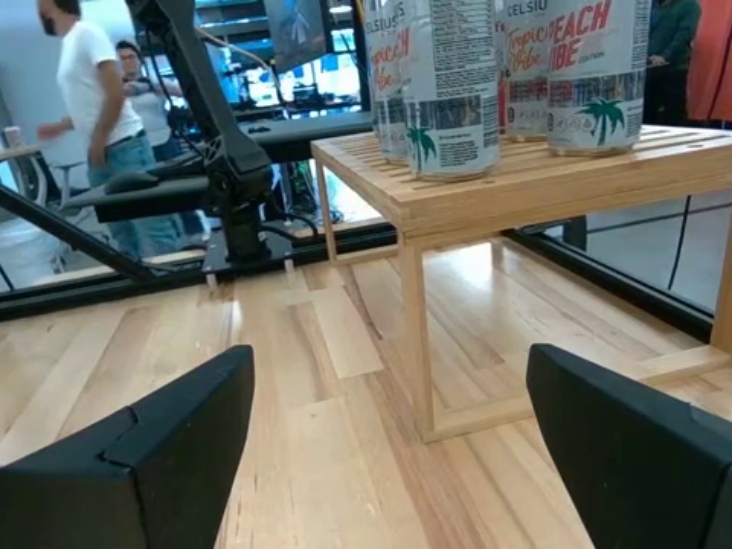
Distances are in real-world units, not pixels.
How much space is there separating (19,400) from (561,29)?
538 mm

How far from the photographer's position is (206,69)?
623 millimetres

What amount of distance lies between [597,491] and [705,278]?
2.854m

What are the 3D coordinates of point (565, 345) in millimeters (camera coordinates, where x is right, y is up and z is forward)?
(170, -61, 427)

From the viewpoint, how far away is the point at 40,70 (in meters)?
3.994

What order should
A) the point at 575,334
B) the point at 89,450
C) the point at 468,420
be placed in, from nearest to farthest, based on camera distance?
the point at 89,450 → the point at 468,420 → the point at 575,334

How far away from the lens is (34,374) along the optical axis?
49.1 centimetres

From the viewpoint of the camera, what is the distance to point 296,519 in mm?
289

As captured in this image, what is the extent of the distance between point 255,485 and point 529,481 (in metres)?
0.172

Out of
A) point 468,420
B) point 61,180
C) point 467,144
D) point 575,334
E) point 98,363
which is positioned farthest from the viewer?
point 61,180

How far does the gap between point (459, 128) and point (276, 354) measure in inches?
11.09

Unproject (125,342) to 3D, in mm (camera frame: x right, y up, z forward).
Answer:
(-266, -75, 534)

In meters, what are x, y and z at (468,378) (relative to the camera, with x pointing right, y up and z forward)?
(0.082, -0.084, 0.399)

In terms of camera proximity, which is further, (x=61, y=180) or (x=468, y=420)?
(x=61, y=180)

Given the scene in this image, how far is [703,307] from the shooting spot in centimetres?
42.7

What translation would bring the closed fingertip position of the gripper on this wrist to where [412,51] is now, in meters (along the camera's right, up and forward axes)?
(0.020, 0.147, 0.173)

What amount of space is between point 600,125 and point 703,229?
3330 millimetres

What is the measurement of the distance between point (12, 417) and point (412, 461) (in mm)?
357

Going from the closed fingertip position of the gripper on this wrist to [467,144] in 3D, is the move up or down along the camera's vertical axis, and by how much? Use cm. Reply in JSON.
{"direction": "up", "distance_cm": 9.5}

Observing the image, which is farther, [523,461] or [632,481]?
[523,461]

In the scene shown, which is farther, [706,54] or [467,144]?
[706,54]

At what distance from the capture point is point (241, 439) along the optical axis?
0.314 feet

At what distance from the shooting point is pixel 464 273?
60.0cm

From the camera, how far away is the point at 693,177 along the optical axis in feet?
1.016

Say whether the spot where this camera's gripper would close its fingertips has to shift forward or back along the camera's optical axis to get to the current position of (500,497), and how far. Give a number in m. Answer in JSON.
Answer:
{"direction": "forward", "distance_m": 0.179}

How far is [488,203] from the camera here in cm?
28.4

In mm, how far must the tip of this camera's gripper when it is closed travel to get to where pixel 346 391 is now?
306
